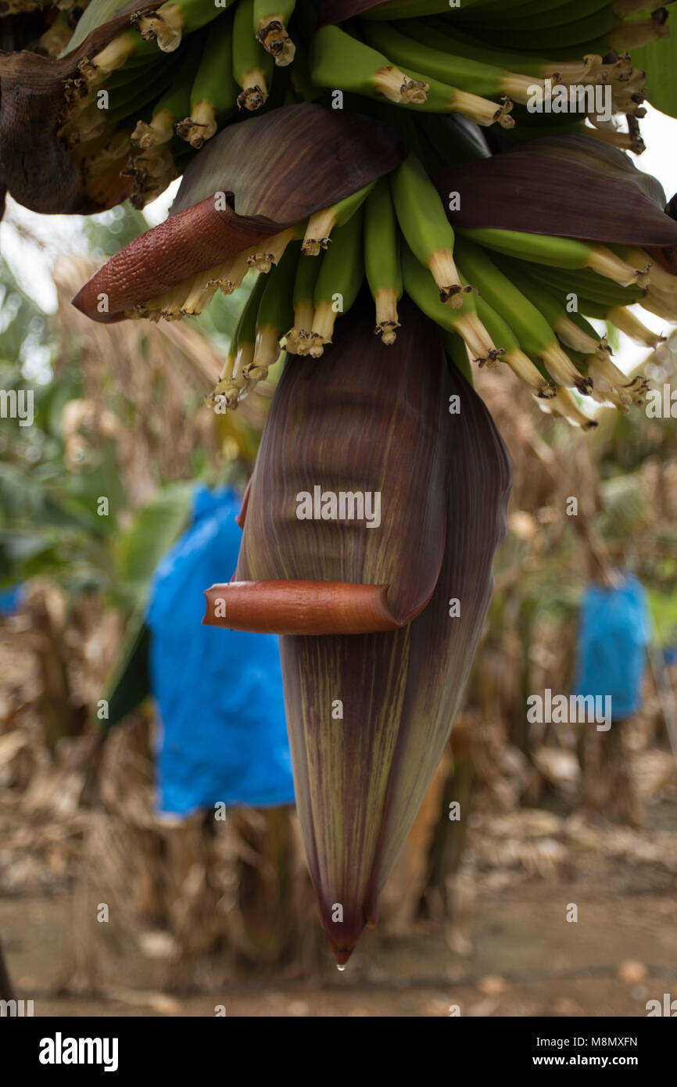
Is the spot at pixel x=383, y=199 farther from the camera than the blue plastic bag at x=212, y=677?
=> No
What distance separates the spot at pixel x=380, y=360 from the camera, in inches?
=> 70.2 inches
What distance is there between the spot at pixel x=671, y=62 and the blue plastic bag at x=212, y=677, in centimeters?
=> 248.6 centimeters
